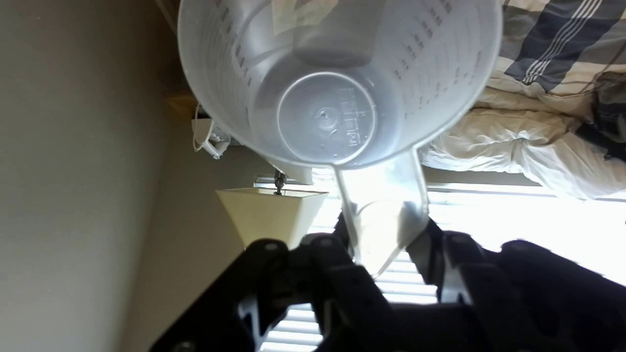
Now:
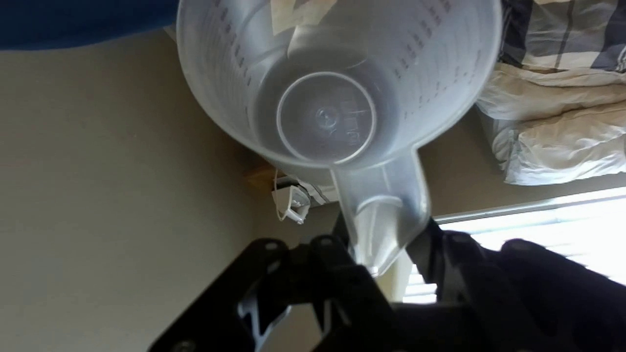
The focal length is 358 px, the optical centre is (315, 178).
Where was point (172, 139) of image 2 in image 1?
[85, 34]
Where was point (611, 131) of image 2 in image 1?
[505, 134]
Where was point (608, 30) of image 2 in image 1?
[525, 42]
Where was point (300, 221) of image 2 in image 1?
[216, 156]
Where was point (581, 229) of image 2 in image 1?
[462, 213]
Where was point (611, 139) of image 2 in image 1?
[504, 141]
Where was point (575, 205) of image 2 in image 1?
[463, 192]
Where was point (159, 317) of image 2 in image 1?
[40, 224]
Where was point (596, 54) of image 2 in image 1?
[511, 61]
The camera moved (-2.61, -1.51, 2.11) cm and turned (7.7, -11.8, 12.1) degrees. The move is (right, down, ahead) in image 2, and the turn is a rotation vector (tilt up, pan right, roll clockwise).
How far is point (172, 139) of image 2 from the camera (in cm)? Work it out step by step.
Same point in image 1: (85, 34)
Lens distortion: small
With the camera's turn undone = (85, 34) rotated by (-7.7, 11.8, -12.1) degrees = (167, 135)
Shift in x = 167 - 172 = -5 px, too small to triangulate
Depth ≈ 128.9 cm
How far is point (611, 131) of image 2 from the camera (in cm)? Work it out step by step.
Same point in image 1: (505, 134)
Lens distortion: small
With the camera's turn undone = (505, 134) rotated by (-7.7, 11.8, -12.1) degrees = (597, 127)
Shift in x = 597 - 611 = -14 px
Pixels from centre = 597 - 315 = 282 px
Depth = (focal length · move right - pixels from centre · move ahead) / shift = (358 · (-2.61) - 282 · 2.11) / (-14) = (-934.38 - 595.02) / (-14) = -1529.4 / (-14) = 109.2 cm
